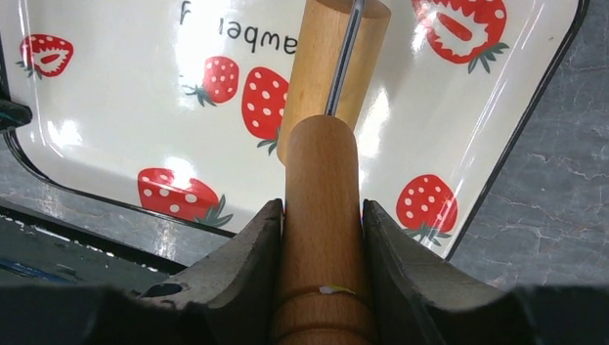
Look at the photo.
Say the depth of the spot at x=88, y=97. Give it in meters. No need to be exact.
0.32 meters
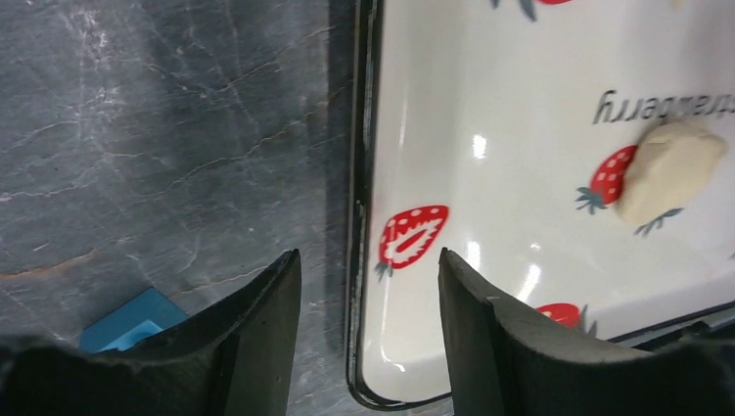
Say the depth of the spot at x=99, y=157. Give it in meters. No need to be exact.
0.14 meters
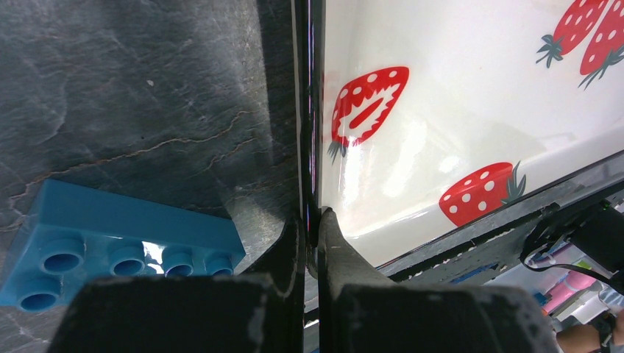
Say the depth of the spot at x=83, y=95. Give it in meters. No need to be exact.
0.08 meters
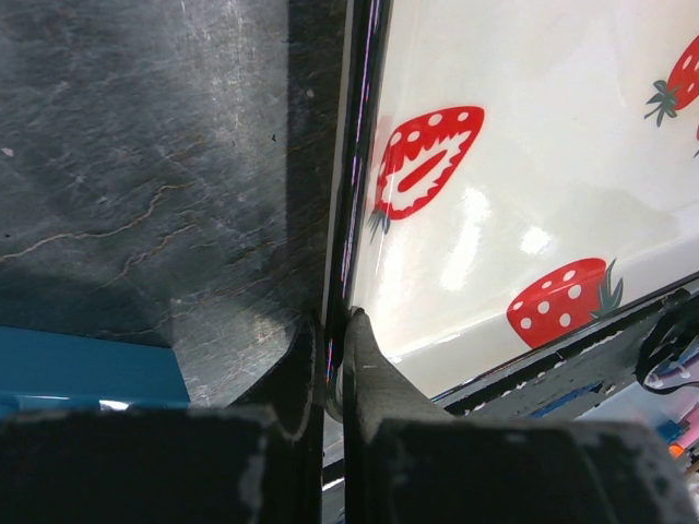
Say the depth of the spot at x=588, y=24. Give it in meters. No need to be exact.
0.13 meters
